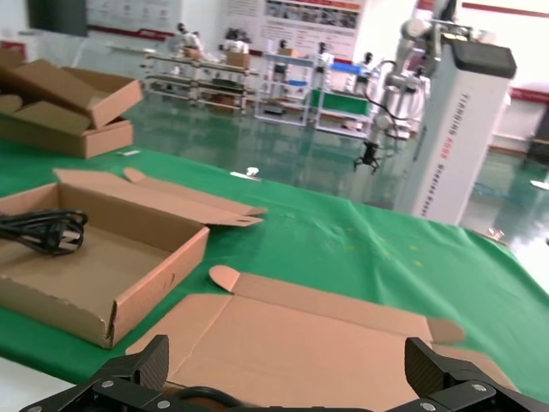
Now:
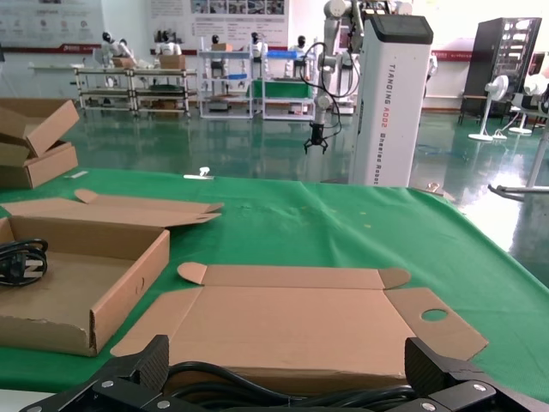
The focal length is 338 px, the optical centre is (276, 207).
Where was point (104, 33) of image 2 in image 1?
[179, 24]
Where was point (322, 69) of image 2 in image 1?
[388, 88]
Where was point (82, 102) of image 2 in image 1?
[147, 85]
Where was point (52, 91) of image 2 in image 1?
[123, 70]
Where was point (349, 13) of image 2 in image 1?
[427, 35]
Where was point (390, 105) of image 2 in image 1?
[455, 136]
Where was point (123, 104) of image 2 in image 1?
[183, 92]
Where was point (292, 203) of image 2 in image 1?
[338, 222]
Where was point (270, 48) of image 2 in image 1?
[335, 60]
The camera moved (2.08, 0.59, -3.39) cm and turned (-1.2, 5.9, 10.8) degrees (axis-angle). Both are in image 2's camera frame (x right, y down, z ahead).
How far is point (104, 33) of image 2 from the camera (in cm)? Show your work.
Match in image 1: (179, 24)
Lens distortion: small
Corrected for the turn = (179, 24) rotated by (1.2, -5.9, -10.8) degrees = (103, 33)
Shift in x = 103 - 104 = -1 px, too small to triangulate
Depth by eye: about 455.8 cm
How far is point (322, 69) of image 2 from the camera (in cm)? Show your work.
Match in image 1: (388, 88)
Lens distortion: small
Corrected for the turn = (388, 88) rotated by (1.2, -5.9, -10.8) degrees = (327, 68)
Shift in x = 327 - 322 = 5 px, too small to triangulate
Depth by eye: about 191.8 cm
